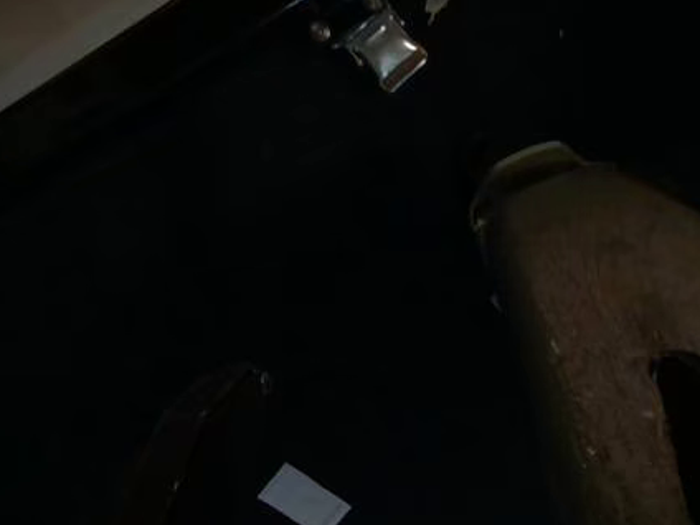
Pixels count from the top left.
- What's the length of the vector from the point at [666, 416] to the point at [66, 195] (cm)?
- Around 37.9 centimetres.
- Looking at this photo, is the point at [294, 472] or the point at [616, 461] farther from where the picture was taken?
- The point at [294, 472].
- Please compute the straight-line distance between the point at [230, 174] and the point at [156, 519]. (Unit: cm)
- Around 35.1 centimetres.
